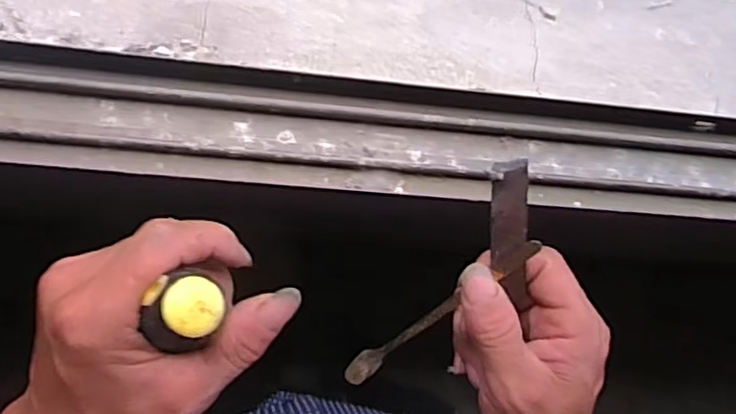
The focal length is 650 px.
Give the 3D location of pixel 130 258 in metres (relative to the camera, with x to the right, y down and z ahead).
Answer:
(-0.095, 0.021, 0.260)

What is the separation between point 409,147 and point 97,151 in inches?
7.12

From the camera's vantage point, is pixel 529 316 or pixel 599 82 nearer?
pixel 529 316

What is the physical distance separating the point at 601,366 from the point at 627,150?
0.523 ft

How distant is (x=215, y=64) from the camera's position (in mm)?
382

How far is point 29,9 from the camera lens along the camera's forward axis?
374mm

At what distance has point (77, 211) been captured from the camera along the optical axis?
0.920 m

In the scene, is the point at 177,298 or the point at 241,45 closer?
the point at 177,298

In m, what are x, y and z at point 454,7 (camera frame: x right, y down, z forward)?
(0.055, -0.128, 0.420)

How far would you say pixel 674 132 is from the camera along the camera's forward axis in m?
0.423

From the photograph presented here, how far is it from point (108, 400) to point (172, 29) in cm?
22.3

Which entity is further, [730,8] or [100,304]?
[730,8]

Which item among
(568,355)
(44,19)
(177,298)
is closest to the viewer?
(177,298)

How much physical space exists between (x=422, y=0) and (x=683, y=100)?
0.619ft

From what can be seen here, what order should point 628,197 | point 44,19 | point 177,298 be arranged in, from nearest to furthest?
point 177,298 → point 44,19 → point 628,197

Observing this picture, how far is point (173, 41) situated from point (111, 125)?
0.063 meters

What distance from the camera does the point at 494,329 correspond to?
12.58 inches

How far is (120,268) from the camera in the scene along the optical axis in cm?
25.7

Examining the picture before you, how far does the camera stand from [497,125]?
0.400m

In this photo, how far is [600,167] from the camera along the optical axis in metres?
0.418

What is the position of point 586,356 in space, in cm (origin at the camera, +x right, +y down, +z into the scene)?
(10.7, 7.3, 31.7)

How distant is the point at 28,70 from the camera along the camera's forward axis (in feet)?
1.191

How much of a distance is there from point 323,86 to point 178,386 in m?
0.198
